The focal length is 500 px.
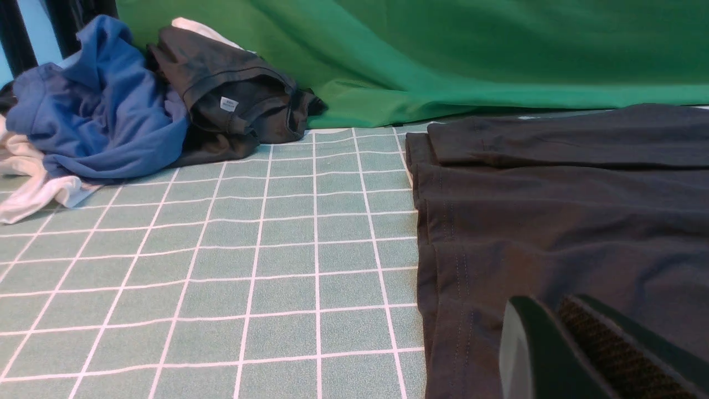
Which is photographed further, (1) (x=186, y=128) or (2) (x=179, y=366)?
(1) (x=186, y=128)

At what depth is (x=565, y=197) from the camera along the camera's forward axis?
1.416 feet

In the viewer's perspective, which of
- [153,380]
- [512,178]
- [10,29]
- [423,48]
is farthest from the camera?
[10,29]

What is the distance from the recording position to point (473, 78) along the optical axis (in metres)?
0.64

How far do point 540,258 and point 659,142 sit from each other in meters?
0.27

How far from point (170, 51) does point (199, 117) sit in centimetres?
8.8

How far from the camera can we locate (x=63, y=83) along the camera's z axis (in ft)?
1.72

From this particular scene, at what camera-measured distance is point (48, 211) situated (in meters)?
0.47

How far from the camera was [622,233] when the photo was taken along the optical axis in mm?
390

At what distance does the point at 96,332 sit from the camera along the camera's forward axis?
0.33 m

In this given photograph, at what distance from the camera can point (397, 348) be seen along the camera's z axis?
30.9cm

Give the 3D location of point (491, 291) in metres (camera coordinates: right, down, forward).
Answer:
(0.092, 0.058, 0.341)

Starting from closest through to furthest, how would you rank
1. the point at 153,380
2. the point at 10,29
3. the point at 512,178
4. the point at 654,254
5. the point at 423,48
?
the point at 153,380 → the point at 654,254 → the point at 512,178 → the point at 423,48 → the point at 10,29

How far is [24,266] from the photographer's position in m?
0.40

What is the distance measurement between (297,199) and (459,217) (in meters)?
0.15

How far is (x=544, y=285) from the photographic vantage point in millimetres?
341

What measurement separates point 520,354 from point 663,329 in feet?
0.84

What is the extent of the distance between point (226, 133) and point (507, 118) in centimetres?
32.1

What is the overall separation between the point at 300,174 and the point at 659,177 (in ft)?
1.12

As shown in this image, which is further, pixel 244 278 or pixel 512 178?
pixel 512 178

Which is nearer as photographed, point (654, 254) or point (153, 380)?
point (153, 380)

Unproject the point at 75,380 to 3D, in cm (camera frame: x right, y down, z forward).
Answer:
(-16.7, 10.4, 29.9)

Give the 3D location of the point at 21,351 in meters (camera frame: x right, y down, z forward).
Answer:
(-0.214, 0.093, 0.321)
